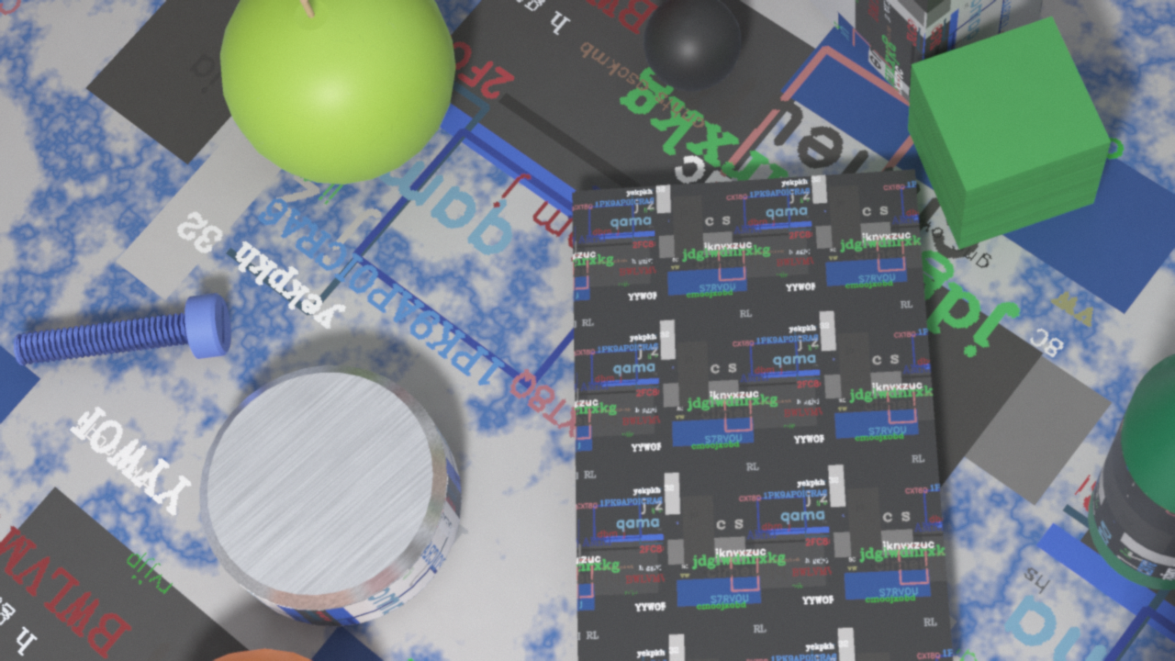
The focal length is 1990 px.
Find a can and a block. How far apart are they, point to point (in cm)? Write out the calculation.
Can: pixel (330, 496), depth ≈ 66.2 cm
Block: pixel (1006, 132), depth ≈ 66.1 cm
Gap across the image ≈ 25.5 cm
Depth gap = 66.2 - 66.1 = 0.1 cm
Distance = √(gap across the image² + depth gap²) = √(25.5² + 0.1²) = 25.5 cm
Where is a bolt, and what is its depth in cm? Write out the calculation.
Pixel: (135, 335)
Edges: (13, 350), (229, 323)
Size in pixels = √((229 - 13)² + (350 - 323)²) = 218 px
True size ≈ 7.8 cm
Distance from the camera = focal length × true size / size in pixels = 1990 × 7.8 / 218 = 71.2 cm
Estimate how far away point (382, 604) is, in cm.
66.6
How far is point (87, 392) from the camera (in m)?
0.725
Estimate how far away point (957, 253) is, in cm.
70.1
